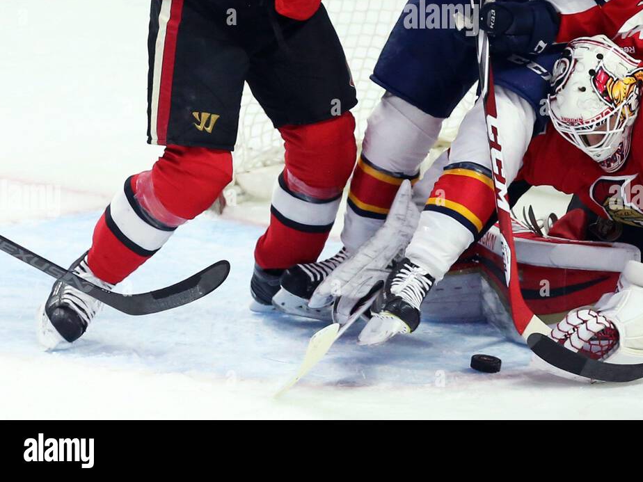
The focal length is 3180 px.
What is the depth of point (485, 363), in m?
6.125
